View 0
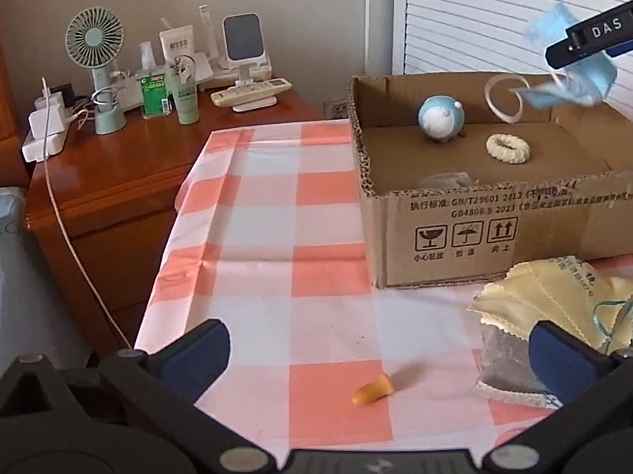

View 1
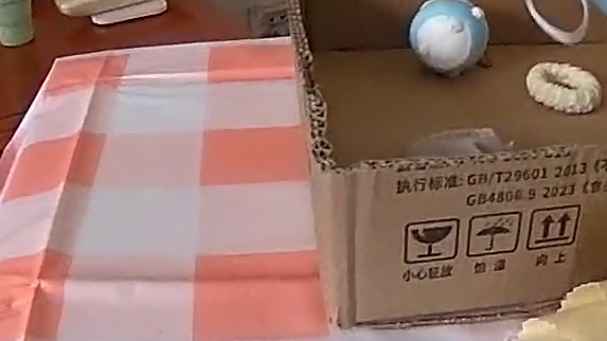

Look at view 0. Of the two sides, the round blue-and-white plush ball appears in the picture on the right.
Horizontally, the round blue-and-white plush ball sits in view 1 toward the right.
